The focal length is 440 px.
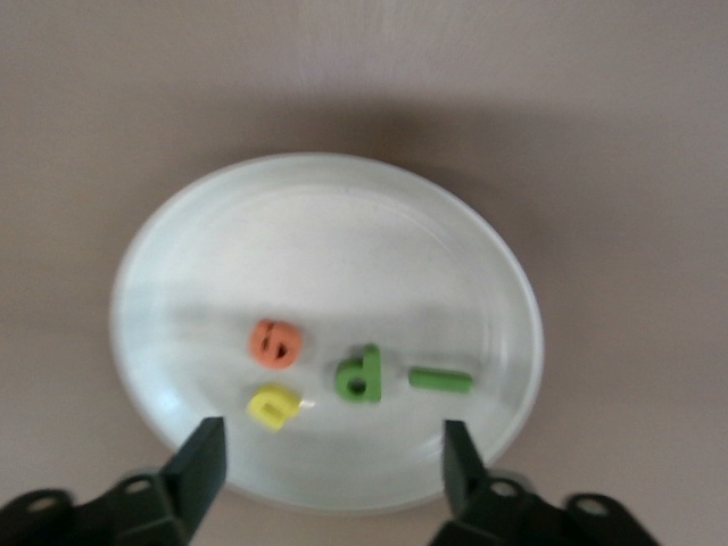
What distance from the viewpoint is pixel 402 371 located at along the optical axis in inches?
9.21

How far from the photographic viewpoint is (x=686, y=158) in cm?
18.1

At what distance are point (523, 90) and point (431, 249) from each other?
2.98 inches

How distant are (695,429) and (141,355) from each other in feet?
0.97

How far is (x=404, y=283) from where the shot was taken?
21.2 cm

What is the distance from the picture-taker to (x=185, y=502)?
119 millimetres

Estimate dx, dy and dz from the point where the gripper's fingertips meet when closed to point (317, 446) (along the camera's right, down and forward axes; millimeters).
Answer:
(-18, 41, 94)

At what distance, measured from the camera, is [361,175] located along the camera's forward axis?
0.597 ft

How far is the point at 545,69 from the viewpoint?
172 millimetres

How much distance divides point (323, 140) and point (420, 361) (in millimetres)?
120

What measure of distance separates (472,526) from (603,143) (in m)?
0.16

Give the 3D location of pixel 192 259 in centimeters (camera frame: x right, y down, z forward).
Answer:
(-8.3, -0.7, 20.9)

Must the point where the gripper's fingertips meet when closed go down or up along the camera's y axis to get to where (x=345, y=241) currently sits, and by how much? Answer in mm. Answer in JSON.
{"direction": "up", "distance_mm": 75}

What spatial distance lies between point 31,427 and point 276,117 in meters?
0.26

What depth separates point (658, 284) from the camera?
0.20m

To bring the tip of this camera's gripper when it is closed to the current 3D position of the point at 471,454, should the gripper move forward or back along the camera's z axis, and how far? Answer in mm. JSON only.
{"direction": "back", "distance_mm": 37}

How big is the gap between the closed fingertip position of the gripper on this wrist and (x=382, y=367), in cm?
7.4

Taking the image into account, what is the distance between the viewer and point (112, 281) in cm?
22.8

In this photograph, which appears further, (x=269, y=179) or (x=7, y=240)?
(x=7, y=240)

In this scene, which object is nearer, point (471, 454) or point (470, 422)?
point (471, 454)

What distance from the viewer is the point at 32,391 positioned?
0.27 metres

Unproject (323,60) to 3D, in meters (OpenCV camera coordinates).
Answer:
(-0.017, -0.086, 0.176)

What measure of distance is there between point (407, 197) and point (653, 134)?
10.3 cm

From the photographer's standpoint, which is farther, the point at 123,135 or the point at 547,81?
the point at 123,135

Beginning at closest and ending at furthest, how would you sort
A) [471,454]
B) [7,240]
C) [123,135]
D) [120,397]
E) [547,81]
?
[471,454]
[547,81]
[123,135]
[7,240]
[120,397]

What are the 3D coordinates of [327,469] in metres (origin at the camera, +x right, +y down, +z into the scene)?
(-0.024, 0.115, 0.259)

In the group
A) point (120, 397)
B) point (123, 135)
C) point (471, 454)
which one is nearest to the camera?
point (471, 454)
